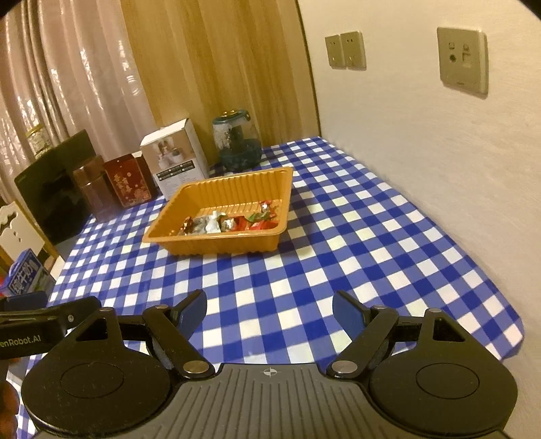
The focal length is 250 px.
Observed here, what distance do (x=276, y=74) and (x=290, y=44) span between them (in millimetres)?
112

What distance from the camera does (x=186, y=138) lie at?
23.33 inches

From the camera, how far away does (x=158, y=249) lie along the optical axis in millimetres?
517

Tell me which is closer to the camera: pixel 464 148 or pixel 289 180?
pixel 464 148

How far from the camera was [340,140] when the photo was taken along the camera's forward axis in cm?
69.8

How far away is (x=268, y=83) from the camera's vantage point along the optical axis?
0.681 meters

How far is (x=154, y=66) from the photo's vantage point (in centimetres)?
56.3

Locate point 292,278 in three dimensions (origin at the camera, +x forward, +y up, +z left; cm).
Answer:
(38.2, -6.8, -3.3)

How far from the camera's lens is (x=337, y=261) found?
38.7cm

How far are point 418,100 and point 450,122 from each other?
0.252 ft

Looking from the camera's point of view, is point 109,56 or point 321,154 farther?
point 109,56

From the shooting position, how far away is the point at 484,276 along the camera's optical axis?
0.918 ft

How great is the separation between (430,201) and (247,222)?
0.352 metres

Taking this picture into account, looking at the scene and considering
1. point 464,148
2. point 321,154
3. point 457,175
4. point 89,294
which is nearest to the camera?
point 464,148

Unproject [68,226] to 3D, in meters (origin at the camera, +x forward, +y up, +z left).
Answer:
(0.880, 0.035, 0.920)

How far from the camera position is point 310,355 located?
0.278 meters

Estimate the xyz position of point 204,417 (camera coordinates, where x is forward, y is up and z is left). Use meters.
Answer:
(0.040, -0.037, 0.013)

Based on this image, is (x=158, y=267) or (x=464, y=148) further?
(x=158, y=267)

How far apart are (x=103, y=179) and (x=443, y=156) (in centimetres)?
83.9

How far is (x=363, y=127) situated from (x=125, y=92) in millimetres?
1479

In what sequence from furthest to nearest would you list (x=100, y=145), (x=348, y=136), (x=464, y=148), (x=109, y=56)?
(x=100, y=145), (x=109, y=56), (x=348, y=136), (x=464, y=148)

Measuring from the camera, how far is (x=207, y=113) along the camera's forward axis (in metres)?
0.695

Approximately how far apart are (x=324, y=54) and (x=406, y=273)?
1.969 feet
